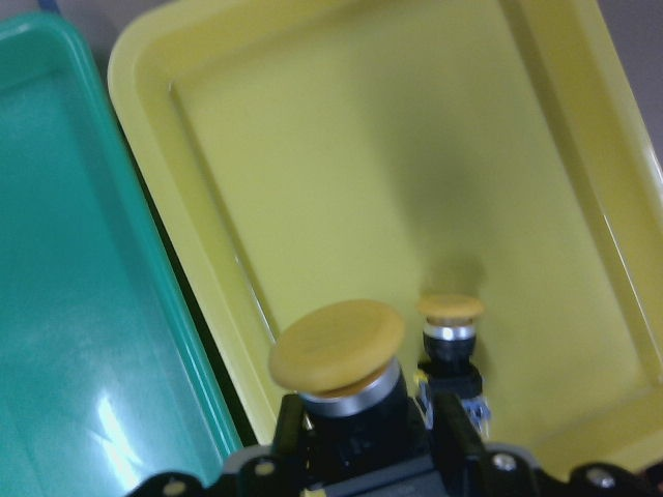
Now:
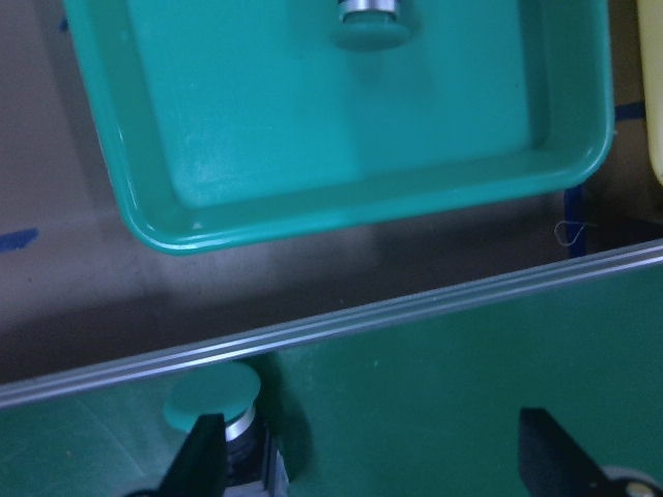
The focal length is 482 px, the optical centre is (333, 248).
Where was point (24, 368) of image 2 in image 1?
out of view
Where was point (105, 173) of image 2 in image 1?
out of view
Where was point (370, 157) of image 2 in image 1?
out of view
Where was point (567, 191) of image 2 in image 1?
out of view
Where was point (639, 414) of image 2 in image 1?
out of view
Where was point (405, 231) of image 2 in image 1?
out of view
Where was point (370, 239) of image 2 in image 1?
out of view
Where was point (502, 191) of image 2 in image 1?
out of view
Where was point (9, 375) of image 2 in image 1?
out of view
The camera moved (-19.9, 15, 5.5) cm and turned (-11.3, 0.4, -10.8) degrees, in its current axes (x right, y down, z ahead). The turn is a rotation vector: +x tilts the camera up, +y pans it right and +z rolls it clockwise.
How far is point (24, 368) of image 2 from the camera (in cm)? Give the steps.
In image 1: out of view, so can't triangulate
Estimated depth ≈ 28.7 cm
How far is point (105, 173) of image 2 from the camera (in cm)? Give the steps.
In image 1: out of view, so can't triangulate
Estimated depth ≈ 26.3 cm
